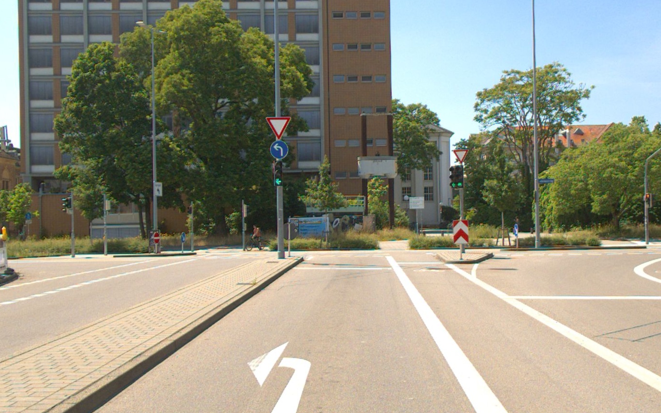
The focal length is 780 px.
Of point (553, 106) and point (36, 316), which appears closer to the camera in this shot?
point (36, 316)

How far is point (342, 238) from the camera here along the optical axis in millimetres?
61837

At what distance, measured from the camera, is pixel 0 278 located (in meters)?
21.5

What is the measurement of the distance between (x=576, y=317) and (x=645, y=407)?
601cm

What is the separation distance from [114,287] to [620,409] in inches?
564

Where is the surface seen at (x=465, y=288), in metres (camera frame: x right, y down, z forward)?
(2.98, 1.71, 16.95)

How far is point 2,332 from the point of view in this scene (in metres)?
10.9

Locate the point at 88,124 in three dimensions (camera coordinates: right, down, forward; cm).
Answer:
(-1918, -618, 6331)

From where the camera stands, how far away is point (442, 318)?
1195cm

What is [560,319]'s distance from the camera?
38.0 ft

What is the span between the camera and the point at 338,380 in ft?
24.1

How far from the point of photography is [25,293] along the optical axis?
59.2ft

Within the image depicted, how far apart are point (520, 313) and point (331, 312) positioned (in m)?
3.05

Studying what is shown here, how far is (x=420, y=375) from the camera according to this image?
24.8 feet

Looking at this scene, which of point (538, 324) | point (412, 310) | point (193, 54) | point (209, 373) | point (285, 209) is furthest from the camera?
point (285, 209)

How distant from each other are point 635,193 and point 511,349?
1904 inches

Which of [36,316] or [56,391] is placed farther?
[36,316]

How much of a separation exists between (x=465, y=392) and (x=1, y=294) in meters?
14.0

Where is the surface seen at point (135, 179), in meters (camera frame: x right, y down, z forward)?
(-15.11, -2.02, 61.48)

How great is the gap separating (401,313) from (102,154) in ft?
179

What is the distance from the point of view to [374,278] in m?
19.8

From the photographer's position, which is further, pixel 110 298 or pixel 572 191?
pixel 572 191

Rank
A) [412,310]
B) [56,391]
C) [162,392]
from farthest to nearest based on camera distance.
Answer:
[412,310] > [162,392] > [56,391]
